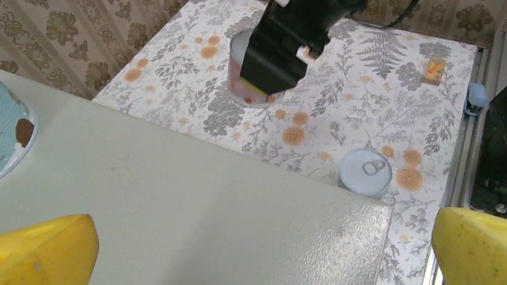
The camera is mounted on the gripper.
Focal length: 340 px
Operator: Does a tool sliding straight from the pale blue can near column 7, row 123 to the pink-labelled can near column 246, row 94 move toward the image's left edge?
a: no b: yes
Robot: a
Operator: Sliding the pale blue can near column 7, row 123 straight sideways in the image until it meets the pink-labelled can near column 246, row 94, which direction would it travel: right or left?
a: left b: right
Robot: b
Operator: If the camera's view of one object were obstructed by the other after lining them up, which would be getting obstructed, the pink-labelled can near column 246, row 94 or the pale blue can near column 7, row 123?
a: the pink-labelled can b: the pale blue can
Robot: a
